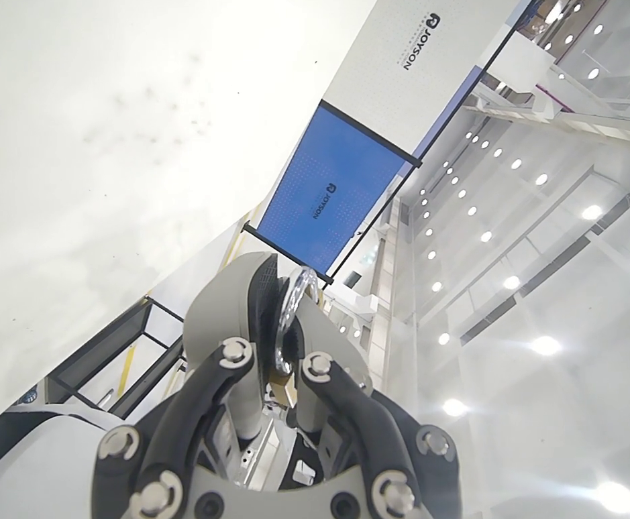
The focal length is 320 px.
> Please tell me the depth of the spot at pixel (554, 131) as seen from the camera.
about 11.38 meters
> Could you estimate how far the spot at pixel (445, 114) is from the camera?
about 2.79 meters
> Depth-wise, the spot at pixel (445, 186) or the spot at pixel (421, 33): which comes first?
the spot at pixel (421, 33)
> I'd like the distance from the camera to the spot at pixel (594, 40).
about 10.35 meters
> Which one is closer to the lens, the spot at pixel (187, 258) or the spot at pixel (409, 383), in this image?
the spot at pixel (187, 258)
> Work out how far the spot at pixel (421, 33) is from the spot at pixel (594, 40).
about 12.22 meters
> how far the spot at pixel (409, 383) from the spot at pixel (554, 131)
about 9.72 meters
